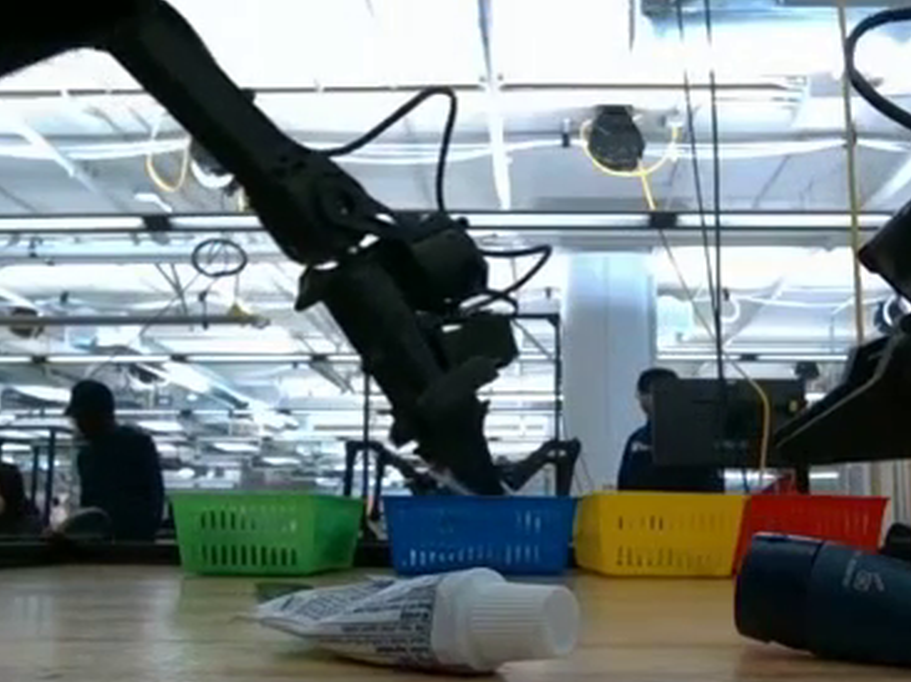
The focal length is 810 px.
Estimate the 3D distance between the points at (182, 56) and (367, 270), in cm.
18.1
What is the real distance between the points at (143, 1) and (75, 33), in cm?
5.6
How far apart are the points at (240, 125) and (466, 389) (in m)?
0.24
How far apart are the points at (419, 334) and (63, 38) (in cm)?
30.2
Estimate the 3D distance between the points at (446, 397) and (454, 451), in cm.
7.7
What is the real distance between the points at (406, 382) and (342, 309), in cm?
7.3
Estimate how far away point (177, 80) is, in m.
0.54
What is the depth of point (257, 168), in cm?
56.8
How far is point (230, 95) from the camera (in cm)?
56.0
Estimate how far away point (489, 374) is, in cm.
55.0
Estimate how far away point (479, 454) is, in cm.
61.7
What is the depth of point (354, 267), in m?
0.60
